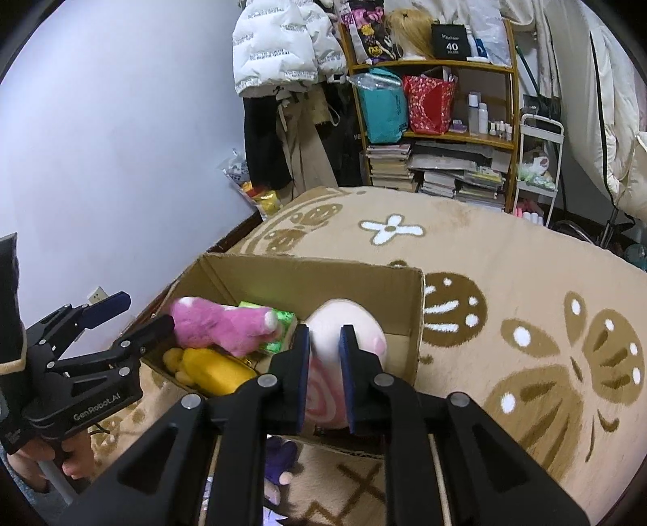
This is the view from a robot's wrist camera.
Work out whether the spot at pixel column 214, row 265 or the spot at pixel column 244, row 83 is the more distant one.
spot at pixel column 244, row 83
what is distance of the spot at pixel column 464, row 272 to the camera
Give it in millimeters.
308
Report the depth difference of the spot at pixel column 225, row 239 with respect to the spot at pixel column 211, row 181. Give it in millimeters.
174
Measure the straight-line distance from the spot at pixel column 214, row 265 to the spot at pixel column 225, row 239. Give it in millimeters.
1076
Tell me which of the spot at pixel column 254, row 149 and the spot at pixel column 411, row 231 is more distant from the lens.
spot at pixel column 254, row 149
